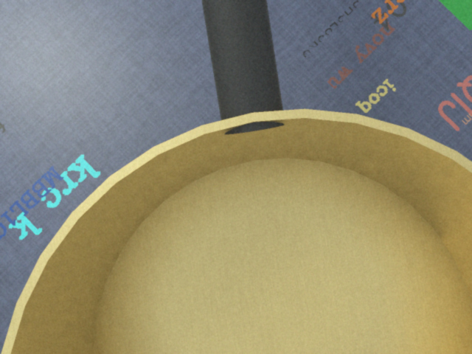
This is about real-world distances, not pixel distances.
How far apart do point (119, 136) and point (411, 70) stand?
15.1 centimetres

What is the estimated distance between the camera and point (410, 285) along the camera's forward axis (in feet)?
1.071

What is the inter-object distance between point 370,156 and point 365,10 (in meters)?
0.099

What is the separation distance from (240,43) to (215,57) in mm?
11

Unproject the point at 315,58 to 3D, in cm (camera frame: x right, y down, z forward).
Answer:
(4.0, -6.0, 33.9)

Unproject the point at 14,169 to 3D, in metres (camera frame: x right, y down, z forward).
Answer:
(-0.113, -0.004, 0.339)

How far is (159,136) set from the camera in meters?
0.338

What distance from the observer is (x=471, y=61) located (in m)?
0.337

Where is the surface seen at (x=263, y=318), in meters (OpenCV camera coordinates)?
(0.014, 0.069, 0.327)

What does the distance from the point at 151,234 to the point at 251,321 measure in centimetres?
6.5

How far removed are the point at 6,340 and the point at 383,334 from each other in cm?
18.3

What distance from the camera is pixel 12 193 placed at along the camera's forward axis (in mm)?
338

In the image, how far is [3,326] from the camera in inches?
13.16

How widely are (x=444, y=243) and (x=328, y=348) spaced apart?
3.01 inches

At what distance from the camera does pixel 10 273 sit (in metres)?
0.336

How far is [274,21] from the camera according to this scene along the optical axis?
0.341 meters

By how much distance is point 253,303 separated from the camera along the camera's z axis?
328mm

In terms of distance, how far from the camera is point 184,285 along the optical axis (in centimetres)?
32.9
